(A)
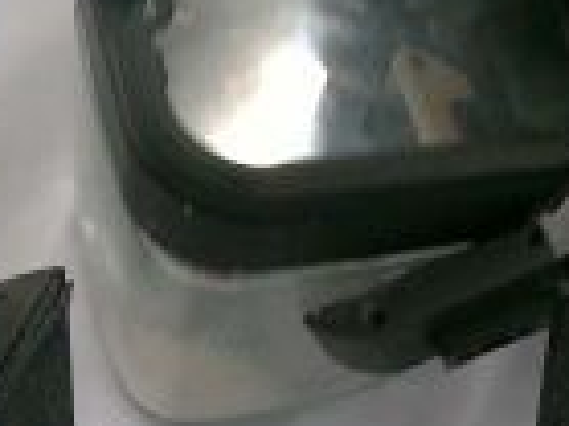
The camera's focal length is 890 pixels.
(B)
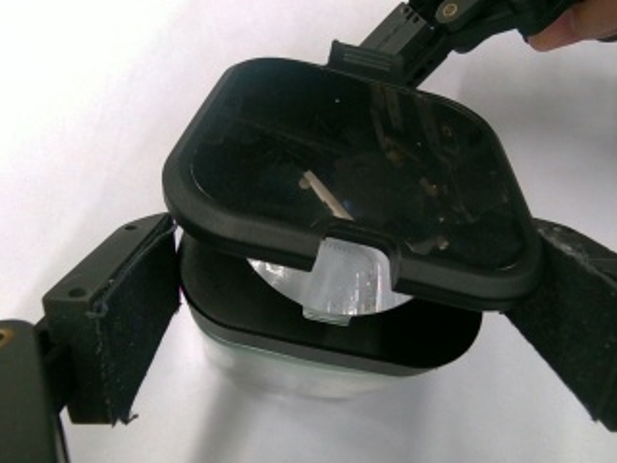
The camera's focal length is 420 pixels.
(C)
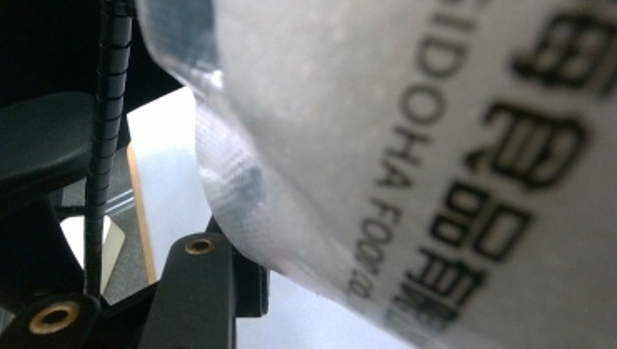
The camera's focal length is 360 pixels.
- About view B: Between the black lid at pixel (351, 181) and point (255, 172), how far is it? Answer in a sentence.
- distance from point (255, 172) to the black lid at pixel (351, 181) is roughly 0.019 metres
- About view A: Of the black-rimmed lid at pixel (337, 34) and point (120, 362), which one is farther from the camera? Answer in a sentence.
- Comparing the black-rimmed lid at pixel (337, 34) and point (120, 362), the more distant object is point (120, 362).
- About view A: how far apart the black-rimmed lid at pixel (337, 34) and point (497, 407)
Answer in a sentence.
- The 3D distance between the black-rimmed lid at pixel (337, 34) and point (497, 407) comes to 0.117 metres.
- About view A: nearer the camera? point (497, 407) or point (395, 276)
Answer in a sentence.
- Of point (497, 407) and point (395, 276), the lower depth value goes to point (395, 276).
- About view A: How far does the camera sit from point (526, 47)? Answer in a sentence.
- The depth at point (526, 47) is 0.152 metres.
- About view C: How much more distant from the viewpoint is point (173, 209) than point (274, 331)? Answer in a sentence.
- The camera's distance to point (173, 209) is greater than its distance to point (274, 331) by 0.070 metres.
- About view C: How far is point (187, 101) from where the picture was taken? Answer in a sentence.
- Looking through the camera, point (187, 101) is about 0.354 metres away.
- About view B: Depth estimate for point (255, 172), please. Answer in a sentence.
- Seen from the camera, point (255, 172) lies at a depth of 0.078 metres.
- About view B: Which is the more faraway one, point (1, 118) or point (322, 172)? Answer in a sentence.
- Between point (322, 172) and point (1, 118), the one that lies farther from the camera is point (1, 118).
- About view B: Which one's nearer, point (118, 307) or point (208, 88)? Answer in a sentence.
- When point (118, 307) and point (208, 88) are compared by distance to the camera, the closer is point (118, 307).
